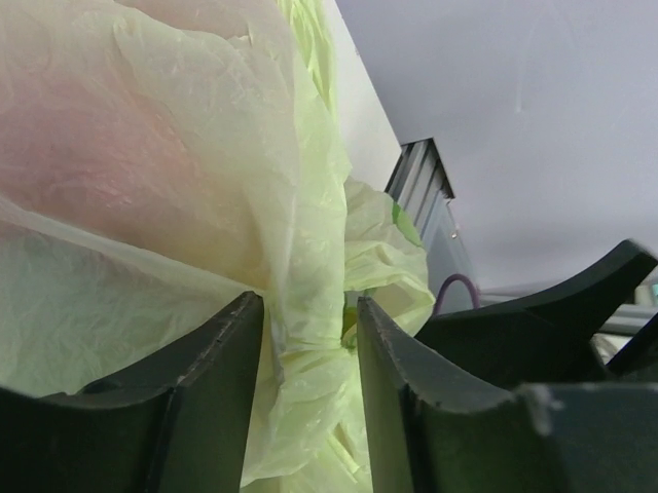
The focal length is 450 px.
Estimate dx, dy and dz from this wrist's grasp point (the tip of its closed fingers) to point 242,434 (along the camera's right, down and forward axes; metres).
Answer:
(-0.015, 0.031, -0.034)

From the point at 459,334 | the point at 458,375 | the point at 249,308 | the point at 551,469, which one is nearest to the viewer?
the point at 551,469

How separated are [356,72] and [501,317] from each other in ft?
0.842

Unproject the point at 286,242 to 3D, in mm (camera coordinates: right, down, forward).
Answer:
(-14, -1, 149)

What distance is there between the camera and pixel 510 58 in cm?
40.2

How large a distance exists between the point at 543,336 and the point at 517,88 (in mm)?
295

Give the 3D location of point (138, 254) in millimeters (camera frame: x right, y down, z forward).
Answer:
(-71, 3, 164)

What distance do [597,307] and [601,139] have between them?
0.302 metres

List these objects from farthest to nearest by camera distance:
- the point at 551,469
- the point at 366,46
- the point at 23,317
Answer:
the point at 366,46
the point at 23,317
the point at 551,469

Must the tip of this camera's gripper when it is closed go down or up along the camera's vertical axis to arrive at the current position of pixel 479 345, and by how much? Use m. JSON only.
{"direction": "down", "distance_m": 0.029}

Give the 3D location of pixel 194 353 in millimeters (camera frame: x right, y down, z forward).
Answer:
(-28, 22, 91)

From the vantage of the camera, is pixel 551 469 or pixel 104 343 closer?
pixel 551 469

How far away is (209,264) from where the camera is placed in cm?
16.3

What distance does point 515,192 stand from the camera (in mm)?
525

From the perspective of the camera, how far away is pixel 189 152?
0.526 feet

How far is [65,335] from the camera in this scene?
16.3 centimetres

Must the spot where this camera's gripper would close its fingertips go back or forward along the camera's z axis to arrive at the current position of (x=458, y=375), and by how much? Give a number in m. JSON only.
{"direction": "back", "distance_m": 0.068}

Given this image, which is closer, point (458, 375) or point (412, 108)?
point (458, 375)

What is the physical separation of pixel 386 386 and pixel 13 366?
0.151 m

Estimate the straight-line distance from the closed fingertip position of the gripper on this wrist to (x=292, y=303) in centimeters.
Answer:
0.5

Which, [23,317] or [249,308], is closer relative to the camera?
[249,308]

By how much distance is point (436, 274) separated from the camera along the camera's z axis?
534 mm

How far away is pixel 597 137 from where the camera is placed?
0.434 metres

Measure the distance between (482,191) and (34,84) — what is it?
47.7 centimetres

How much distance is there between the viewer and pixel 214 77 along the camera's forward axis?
0.504 feet

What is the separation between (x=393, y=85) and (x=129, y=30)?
346 mm

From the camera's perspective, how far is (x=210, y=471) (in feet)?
0.274
